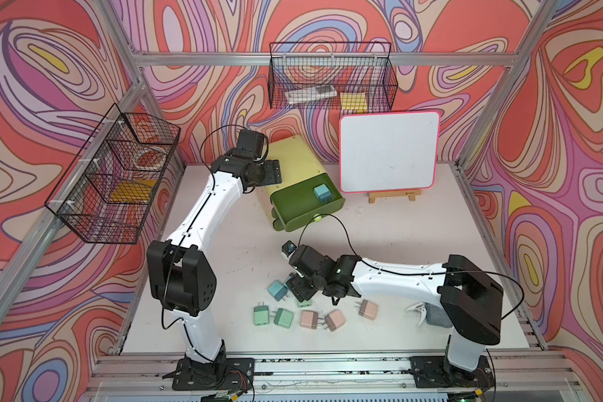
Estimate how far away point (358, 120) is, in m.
0.985
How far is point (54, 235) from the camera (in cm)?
61.3
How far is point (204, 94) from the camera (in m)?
1.022
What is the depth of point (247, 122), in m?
1.112
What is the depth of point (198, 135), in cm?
115.5
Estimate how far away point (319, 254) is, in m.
0.660
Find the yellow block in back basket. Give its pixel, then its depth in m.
(360, 105), 0.844 m
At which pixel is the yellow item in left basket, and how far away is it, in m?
(136, 191), 0.729 m
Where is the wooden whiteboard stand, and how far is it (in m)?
(412, 192), 1.062 m
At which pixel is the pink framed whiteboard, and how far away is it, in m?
(379, 151), 1.023 m
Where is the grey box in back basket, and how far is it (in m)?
(313, 93), 0.908 m
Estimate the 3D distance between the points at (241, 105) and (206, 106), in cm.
12.6
